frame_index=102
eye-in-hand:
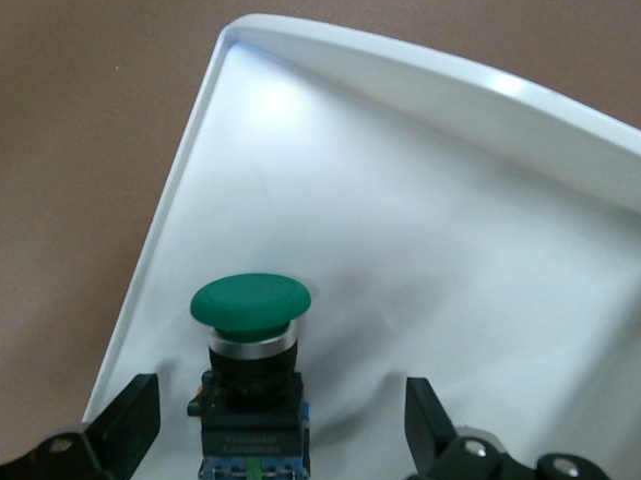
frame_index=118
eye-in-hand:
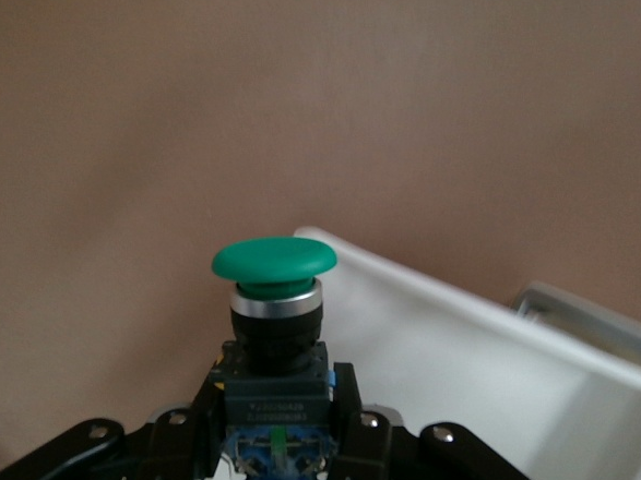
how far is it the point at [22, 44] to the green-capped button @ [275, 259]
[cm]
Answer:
29.5 cm.
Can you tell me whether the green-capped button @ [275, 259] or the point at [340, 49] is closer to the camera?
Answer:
The green-capped button @ [275, 259].
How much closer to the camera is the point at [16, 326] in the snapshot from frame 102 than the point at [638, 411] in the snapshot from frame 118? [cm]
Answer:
4.9 cm.
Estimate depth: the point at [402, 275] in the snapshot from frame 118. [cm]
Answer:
30.6 cm.
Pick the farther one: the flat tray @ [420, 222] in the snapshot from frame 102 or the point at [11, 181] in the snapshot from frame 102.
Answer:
The point at [11, 181] in the snapshot from frame 102.
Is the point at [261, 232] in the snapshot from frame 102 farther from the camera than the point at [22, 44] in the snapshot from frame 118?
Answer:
No.
